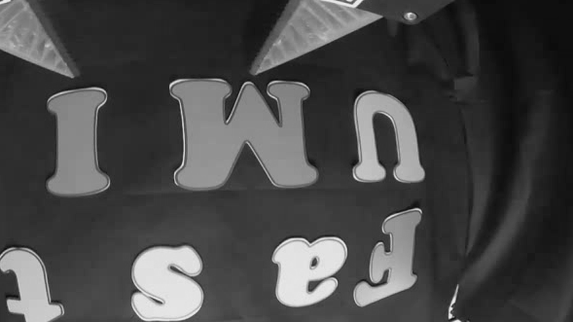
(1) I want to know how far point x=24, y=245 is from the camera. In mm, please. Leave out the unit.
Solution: 540
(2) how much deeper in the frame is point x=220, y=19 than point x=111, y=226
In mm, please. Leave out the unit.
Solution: 108
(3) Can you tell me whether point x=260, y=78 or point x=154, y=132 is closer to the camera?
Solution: point x=154, y=132
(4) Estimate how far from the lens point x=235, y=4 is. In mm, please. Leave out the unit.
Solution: 749
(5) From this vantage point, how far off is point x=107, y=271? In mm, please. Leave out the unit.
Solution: 620
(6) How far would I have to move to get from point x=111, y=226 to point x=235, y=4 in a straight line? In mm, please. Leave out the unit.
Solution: 719
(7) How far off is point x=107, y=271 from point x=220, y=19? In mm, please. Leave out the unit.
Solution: 773
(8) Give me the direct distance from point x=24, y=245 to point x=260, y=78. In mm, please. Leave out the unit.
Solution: 753
